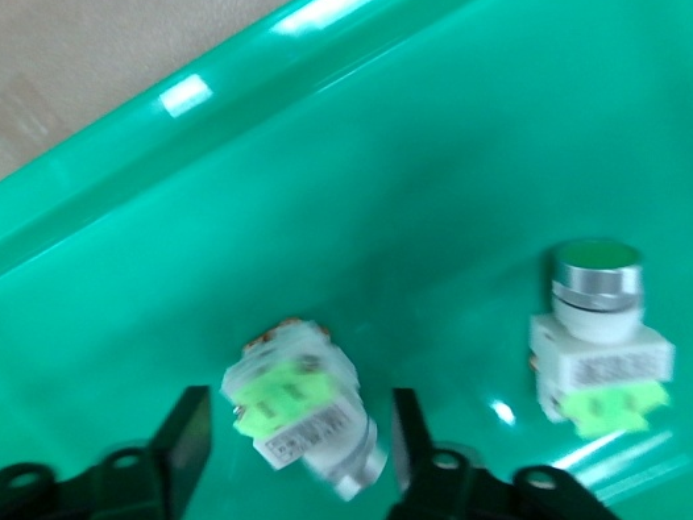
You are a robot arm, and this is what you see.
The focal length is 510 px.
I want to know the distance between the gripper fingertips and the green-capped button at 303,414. 0.6 centimeters
